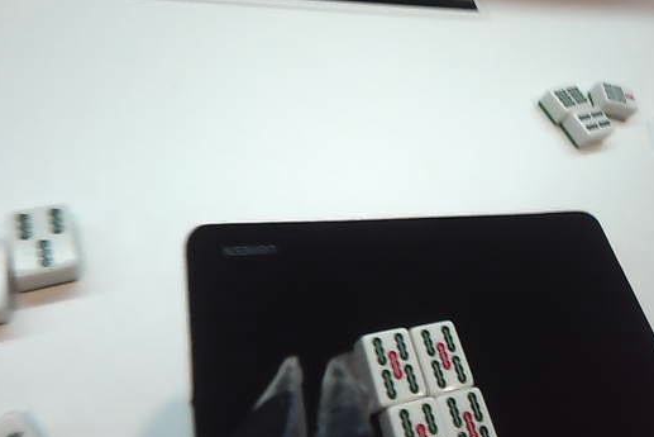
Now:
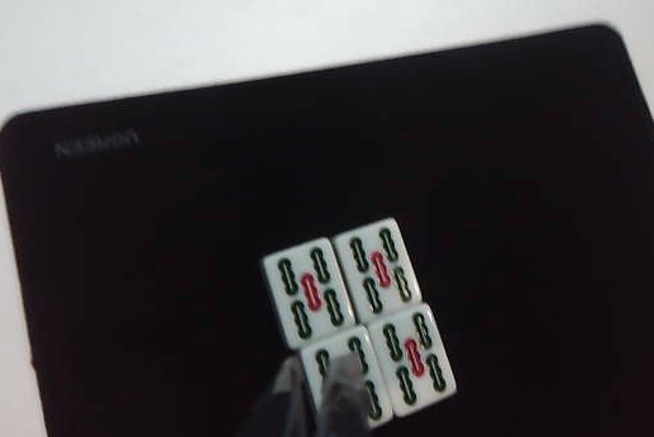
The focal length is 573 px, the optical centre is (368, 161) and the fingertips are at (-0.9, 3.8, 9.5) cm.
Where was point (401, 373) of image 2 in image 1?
out of view
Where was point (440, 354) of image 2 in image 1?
[490, 427]
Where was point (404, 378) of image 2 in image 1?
out of view
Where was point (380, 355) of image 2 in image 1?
[446, 420]
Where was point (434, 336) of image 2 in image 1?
[484, 412]
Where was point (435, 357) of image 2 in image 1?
[486, 429]
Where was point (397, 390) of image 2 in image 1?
out of view
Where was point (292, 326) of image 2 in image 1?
[383, 388]
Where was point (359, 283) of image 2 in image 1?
[429, 363]
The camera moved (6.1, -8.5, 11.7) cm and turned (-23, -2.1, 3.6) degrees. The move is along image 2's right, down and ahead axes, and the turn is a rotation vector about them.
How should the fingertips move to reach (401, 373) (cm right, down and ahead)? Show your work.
In image 1: out of view, so can't triangulate
Estimated depth ≈ 26.7 cm
Right of the camera = (x - centre x) × depth / focal length = (401 - 368) × 26.7 / 573 = 1.5 cm
Down from the camera = (y - centre y) × depth / focal length = (373 - 161) × 26.7 / 573 = 9.9 cm
From the fingertips = (right, down, depth) - fingertips = (1.5, 9.9, 26.7) - (-0.9, 3.8, 9.5) = (2.4, 6.1, 17.2) cm
Between the fingers? no
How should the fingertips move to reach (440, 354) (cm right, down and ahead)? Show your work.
In image 1: (490, 427)
Lens distortion: small
With the camera's turn undone = (490, 427) rotated by (23, 2.1, -3.6) degrees = (508, 173)
Disparity in y = 173 - 354 = -181 px
Pixels from centre = 173 - 161 = 12 px
Depth = (focal length × move down - pixels from centre × move ahead) / disparity = (573 × (-8.5) - 12 × 11.7) / (-181) = (-4870.5 - 140.4) / (-181) = -5010.9 / (-181) = 27.7 cm
Right of the camera = (x - centre x) × depth / focal length = (440 - 368) × 27.7 / 573 = 3.5 cm
Down from the camera = (y - centre y) × depth / focal length = (354 - 161) × 27.7 / 573 = 9.3 cm
From the fingertips = (right, down, depth) - fingertips = (3.5, 9.3, 27.7) - (-0.9, 3.8, 9.5) = (4.4, 5.5, 18.2) cm
Between the fingers? no
